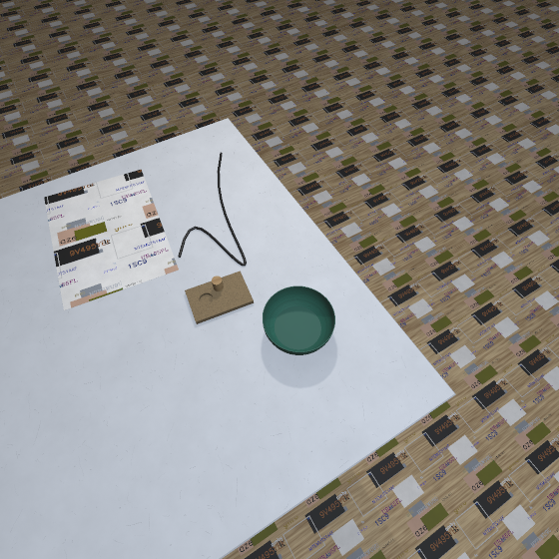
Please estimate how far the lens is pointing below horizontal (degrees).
approx. 59 degrees
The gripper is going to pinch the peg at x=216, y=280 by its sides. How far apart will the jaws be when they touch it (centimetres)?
approx. 1.8 cm
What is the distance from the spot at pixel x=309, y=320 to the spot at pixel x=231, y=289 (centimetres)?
approx. 15.2 cm
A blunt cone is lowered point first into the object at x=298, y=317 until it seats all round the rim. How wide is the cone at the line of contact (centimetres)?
approx. 11.7 cm
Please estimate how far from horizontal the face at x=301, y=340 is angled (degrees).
approx. 0 degrees
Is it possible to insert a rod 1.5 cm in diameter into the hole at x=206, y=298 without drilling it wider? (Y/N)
Y
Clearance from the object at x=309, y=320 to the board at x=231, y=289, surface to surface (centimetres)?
approx. 3.9 cm
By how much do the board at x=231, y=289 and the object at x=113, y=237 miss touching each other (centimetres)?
approx. 5.3 cm
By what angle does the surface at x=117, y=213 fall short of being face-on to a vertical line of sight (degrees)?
approx. 0 degrees
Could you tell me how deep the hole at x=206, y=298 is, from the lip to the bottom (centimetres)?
approx. 0.6 cm
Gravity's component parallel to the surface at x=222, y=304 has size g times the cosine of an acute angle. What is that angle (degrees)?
approx. 89 degrees
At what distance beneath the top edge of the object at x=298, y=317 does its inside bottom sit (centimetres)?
approx. 3.9 cm
